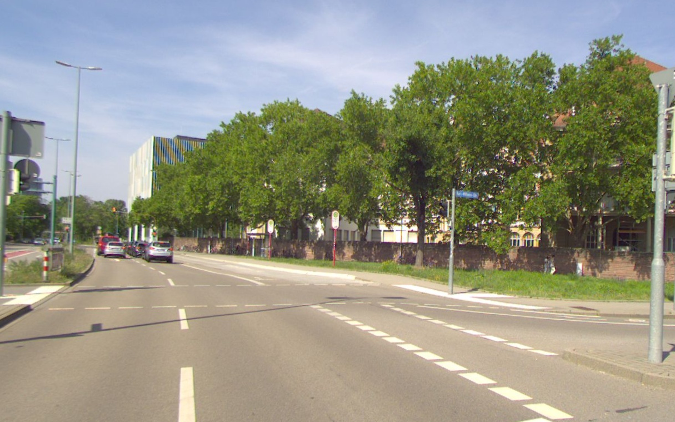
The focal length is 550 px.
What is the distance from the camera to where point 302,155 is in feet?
192

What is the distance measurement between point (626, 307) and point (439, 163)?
55.1ft

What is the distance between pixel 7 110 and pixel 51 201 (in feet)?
163

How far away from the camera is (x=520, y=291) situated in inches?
760

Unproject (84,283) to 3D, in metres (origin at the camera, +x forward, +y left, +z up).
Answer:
(18.91, 8.41, -2.36)

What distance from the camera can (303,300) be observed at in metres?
14.7

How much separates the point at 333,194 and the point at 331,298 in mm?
37641

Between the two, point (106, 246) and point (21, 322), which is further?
point (106, 246)

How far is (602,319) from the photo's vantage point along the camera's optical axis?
13491 millimetres

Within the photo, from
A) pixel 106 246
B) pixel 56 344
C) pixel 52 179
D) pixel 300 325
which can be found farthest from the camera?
pixel 52 179

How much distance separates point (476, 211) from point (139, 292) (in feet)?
145

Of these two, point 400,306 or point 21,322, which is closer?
point 21,322

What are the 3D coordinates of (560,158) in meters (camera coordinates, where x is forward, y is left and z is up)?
(42.92, -17.75, 4.02)

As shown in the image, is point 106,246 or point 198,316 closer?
point 198,316

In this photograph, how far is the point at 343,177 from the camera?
178 feet

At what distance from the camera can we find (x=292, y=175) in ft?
184

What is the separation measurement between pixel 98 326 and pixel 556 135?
45.8 m

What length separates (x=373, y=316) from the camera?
11750 millimetres

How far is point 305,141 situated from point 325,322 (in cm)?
5541

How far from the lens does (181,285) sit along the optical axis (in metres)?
18.8

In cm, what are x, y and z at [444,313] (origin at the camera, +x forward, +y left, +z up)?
(1266, -251, -229)

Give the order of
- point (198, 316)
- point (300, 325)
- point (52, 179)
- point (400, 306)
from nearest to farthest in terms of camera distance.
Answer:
point (300, 325)
point (198, 316)
point (400, 306)
point (52, 179)

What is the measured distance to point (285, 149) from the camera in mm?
58502
